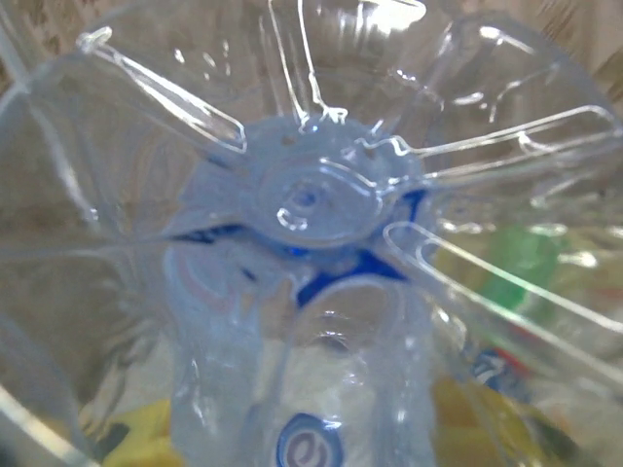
Input: I'd like the distance from the camera to the point at (562, 32). Roughly is fine.
Output: About 39 cm.
Input: What's the camera's distance to the point at (594, 55)? Roughly is fine.
Output: About 39 cm.
Input: please estimate depth for the point at (538, 17)
Roughly is fine.
Output: About 39 cm.
Input: The point at (538, 17) and the point at (562, 32): distance? Roughly is fine.
Output: About 3 cm.
